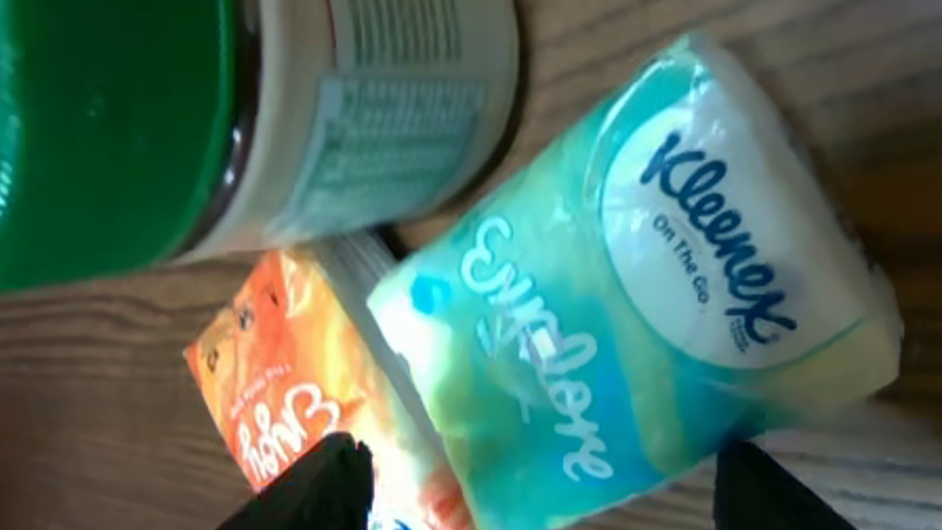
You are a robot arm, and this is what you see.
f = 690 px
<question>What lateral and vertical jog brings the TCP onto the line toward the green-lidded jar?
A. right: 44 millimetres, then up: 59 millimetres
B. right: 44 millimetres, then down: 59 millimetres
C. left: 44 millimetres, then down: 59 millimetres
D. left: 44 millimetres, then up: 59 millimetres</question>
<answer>D</answer>
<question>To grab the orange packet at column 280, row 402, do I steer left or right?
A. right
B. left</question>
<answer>B</answer>
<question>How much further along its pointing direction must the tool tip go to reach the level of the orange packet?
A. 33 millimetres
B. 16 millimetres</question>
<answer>A</answer>
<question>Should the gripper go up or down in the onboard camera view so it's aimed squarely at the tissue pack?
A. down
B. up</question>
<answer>B</answer>
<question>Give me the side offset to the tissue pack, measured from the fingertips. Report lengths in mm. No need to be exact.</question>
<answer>Right: 10 millimetres</answer>
